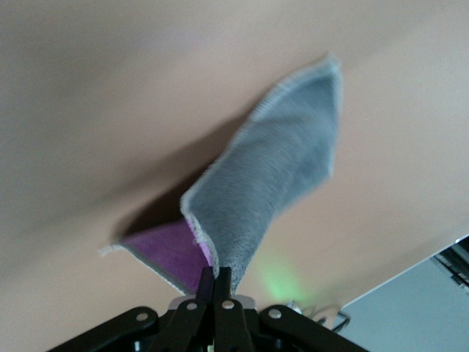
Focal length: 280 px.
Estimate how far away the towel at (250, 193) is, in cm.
27.1
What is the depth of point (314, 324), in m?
0.10
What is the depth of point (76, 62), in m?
0.18
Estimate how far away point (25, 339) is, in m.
0.35
